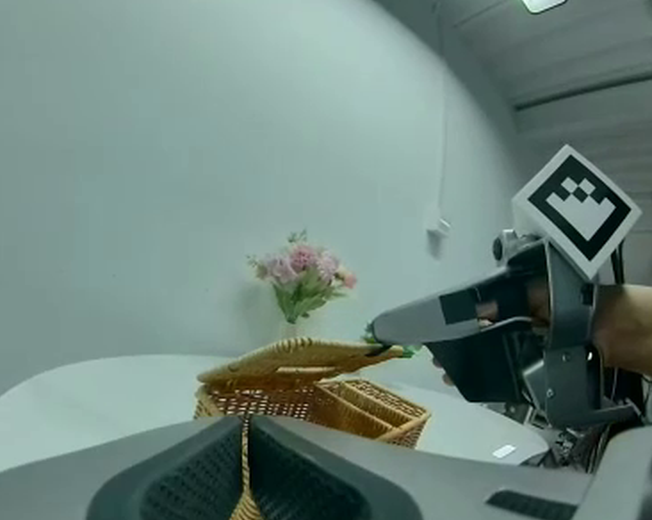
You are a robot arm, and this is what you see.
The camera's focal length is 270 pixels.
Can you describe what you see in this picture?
A wicker basket with a lid and a bunch of pink flowers are on a white table against a pale wall, while a hand-held gripper with a black-and-white marker reaches in from the right.
Tell me if point [146, 399] is beyond 10 cm from the camera.
yes
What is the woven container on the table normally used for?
Holding and storing small items
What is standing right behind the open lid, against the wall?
It is a bunch of pink and pale purple flowers with green leaves.
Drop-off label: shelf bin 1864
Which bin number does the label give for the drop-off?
The label gives bin number 1864.
Tell which is farther away: point [232, 291] or the basket seen at [293, 399].
point [232, 291]
